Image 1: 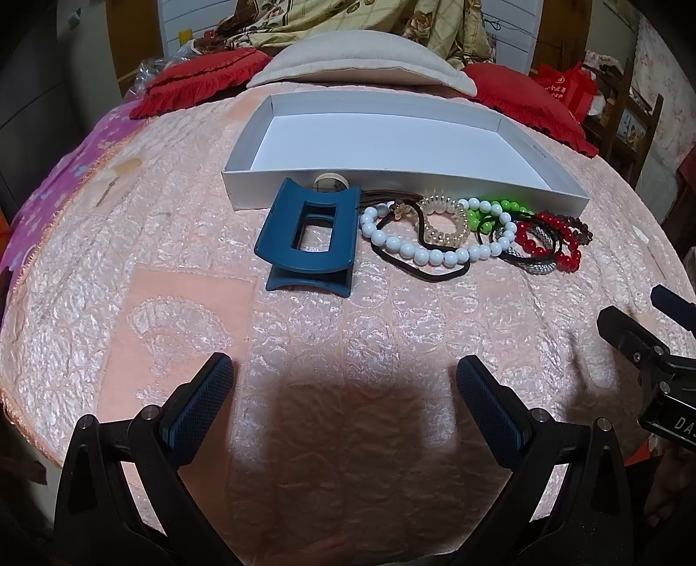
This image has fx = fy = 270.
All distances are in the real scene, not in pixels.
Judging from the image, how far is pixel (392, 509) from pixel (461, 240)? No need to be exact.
0.16 m
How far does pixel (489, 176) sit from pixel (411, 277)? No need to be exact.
0.16 m
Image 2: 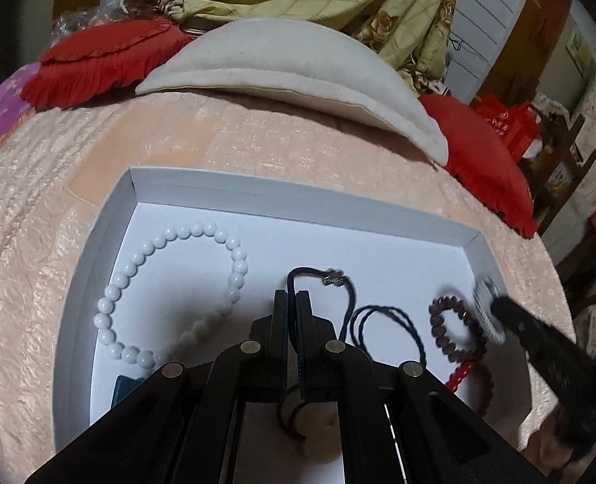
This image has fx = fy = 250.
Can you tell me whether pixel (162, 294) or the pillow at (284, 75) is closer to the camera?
pixel (162, 294)
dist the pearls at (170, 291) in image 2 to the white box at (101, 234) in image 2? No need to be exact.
0.05 m
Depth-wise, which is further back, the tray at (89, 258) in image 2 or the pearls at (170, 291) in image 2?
the pearls
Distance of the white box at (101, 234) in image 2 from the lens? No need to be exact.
0.11 m
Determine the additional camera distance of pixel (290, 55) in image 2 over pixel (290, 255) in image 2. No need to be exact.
0.07 m
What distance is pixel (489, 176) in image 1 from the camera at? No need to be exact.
0.22 m
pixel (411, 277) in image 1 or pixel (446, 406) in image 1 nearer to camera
pixel (446, 406) in image 1
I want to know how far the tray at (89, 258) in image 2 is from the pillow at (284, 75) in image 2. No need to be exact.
0.27 m
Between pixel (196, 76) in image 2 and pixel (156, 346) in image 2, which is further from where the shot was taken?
pixel (196, 76) in image 2
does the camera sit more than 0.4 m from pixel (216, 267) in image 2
no
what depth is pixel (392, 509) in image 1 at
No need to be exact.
0.08 m
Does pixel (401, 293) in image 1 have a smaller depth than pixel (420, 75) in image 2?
yes
